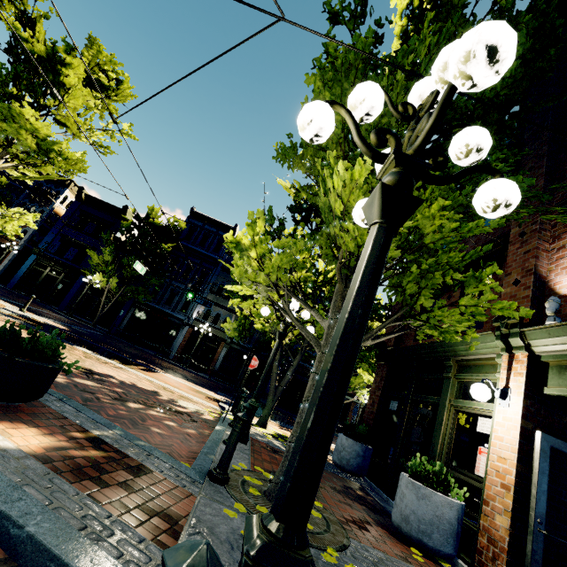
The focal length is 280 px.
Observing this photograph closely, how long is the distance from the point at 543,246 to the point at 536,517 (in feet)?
14.7

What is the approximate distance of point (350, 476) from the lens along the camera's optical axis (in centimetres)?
782

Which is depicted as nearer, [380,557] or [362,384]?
[380,557]

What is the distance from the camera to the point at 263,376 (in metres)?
6.82

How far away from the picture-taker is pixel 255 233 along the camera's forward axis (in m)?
4.66

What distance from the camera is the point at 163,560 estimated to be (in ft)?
2.71

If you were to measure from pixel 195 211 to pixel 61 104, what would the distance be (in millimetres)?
20693

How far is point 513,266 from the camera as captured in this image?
5.78 m

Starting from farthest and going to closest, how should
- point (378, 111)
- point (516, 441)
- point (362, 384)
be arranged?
1. point (362, 384)
2. point (516, 441)
3. point (378, 111)

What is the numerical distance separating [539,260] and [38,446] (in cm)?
791

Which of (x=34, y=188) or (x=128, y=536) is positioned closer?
(x=128, y=536)

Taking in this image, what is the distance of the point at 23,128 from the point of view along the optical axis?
9.11 metres

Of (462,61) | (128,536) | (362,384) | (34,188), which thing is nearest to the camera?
(462,61)

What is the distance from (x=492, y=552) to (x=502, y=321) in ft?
11.6

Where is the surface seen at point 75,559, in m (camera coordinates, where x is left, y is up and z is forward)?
(1.26, -1.67, 1.72)

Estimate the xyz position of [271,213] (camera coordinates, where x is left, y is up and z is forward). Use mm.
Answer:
(439, 2587, 10414)

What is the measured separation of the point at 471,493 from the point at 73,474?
442 inches

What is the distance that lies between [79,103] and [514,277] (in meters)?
13.6

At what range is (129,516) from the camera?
238 centimetres

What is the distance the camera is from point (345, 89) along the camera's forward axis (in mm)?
4109

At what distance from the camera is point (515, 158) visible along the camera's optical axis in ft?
17.2

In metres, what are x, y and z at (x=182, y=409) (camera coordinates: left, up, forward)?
(2.76, -3.46, 7.77)

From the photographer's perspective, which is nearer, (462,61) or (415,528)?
(462,61)
